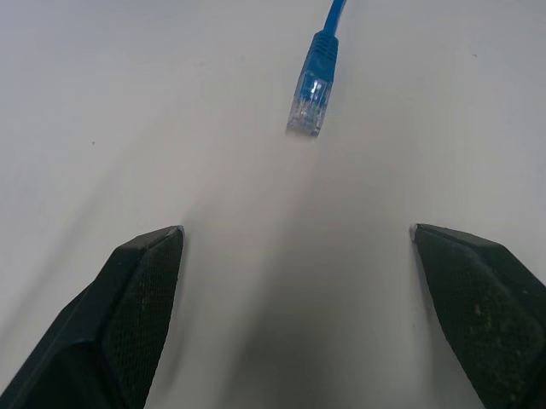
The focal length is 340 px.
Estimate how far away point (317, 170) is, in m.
0.11
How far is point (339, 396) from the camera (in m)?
0.09
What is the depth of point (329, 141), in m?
0.12
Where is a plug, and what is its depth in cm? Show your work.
Position in the image: (314, 89)
Edges: (302, 133), (327, 32)
Size in the image = sqrt((327 - 302)^2 + (133 - 32)^2) = 104 px
True size: about 3.6 cm
Depth = focal length * true size / size in the image = 340 * 3.6 / 104 = 11.8 cm
